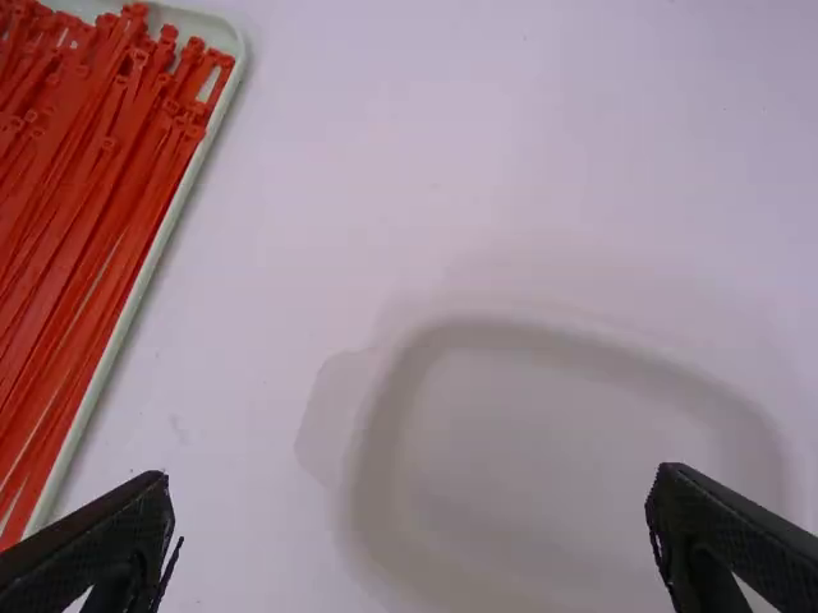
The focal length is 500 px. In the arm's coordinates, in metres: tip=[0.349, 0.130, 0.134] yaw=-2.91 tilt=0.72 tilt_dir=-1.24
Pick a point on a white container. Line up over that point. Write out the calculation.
White container: at (550, 447)
Spot straight below the gripper: (442, 465)
Offset right in the image ≈ 0.054 m
Offset up in the image ≈ 0.009 m
Image right, in the arm's axes = (cos(yaw), sin(yaw)) = (cos(-2.91), sin(-2.91)) = (-0.973, -0.230)
Image up, in the arm's axes = (-sin(yaw), cos(yaw)) = (0.230, -0.973)
Move = offset right · image right + offset up · image up = 0.054 · (-0.973, -0.230) + 0.009 · (0.230, -0.973) = (-0.050, -0.021) m
Target = tip + move = (0.349, 0.130) + (-0.050, -0.021) = (0.299, 0.109) m
Length of the move = √((-0.050)² + (-0.021)²) = 0.054 m
Lined up before moving (within 0.02 m)? 0.054 ≥ 0.02, so no
